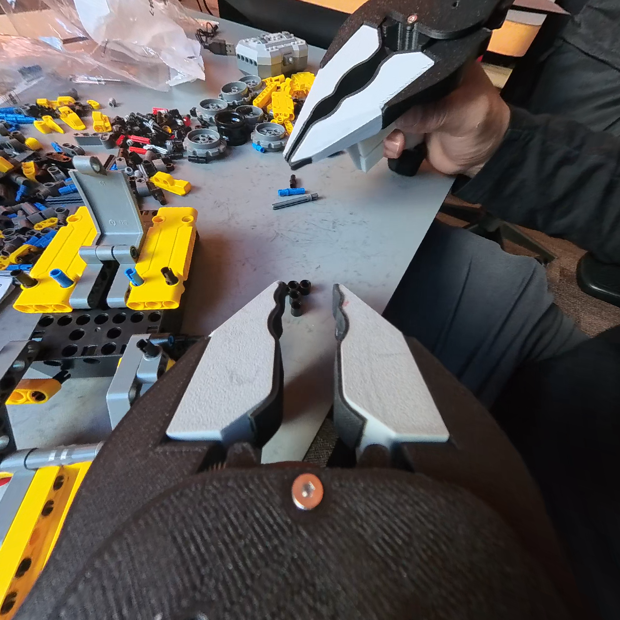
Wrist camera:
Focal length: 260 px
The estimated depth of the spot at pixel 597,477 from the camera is 5.3 inches.
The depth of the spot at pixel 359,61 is 6.8 inches.
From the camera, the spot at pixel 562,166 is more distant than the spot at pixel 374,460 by 6.6 inches.
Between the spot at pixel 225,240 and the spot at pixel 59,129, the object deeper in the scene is the spot at pixel 59,129.
